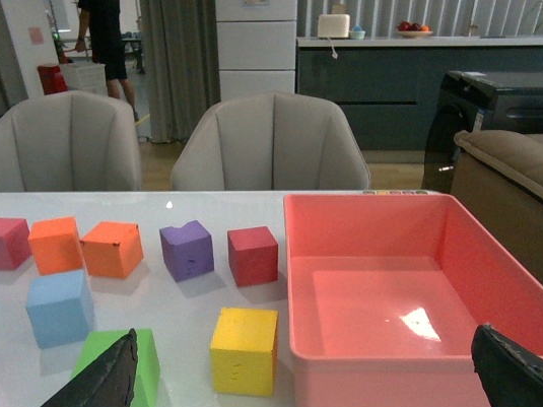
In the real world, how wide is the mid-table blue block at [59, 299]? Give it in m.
Best guess: 0.071 m.
